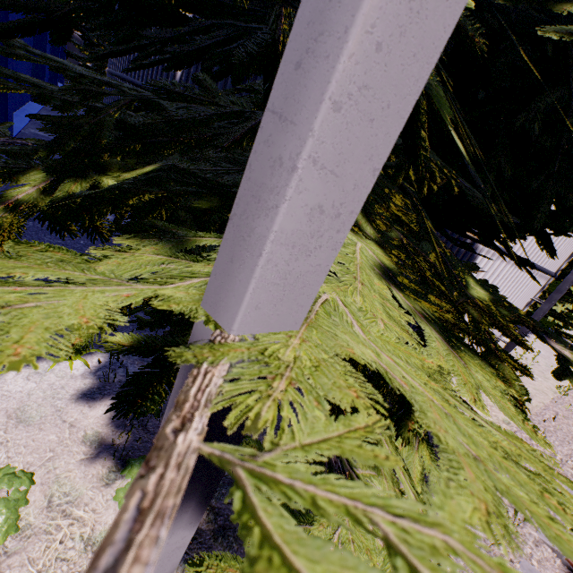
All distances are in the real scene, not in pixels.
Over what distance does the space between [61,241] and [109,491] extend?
4.37m

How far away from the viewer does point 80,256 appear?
86 cm

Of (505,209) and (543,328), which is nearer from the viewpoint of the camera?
(505,209)

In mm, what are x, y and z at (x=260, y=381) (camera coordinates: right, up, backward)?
(-40, -145, -434)

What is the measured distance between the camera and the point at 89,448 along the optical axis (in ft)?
7.99

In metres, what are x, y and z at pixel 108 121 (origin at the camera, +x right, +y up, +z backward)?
(-1.46, 1.36, -2.36)

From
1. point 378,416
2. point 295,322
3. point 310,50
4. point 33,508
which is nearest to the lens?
point 378,416

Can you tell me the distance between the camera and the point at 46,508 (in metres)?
2.02

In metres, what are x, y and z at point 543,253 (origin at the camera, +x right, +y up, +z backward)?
(5.97, 0.76, -6.66)

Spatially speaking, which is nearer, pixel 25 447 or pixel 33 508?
pixel 33 508

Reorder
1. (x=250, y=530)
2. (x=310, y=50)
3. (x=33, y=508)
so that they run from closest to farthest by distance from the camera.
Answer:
(x=250, y=530), (x=310, y=50), (x=33, y=508)

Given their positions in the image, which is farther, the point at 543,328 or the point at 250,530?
the point at 543,328

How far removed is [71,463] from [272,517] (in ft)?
9.67

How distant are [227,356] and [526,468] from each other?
4.26m

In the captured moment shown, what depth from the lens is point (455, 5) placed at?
0.42 metres

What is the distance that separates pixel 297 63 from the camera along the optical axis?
1.53 feet

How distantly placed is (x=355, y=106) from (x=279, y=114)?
0.13m

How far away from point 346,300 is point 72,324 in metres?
0.73

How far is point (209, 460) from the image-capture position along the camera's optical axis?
2.63ft

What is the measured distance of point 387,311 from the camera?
1072 millimetres

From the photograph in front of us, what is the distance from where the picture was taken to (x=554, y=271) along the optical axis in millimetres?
7730

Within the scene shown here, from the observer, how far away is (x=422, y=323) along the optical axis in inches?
46.7

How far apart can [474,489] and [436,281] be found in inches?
72.8
